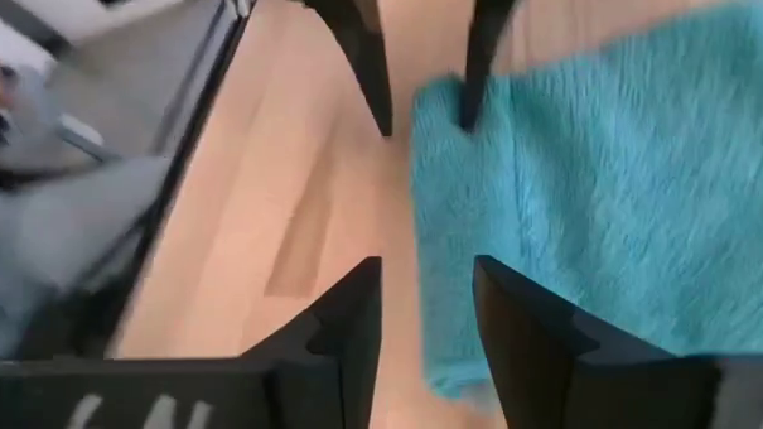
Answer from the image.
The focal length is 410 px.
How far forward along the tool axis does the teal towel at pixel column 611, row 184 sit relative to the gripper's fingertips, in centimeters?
5.4 centimeters
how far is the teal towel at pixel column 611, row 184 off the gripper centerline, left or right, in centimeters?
7.4 centimeters right
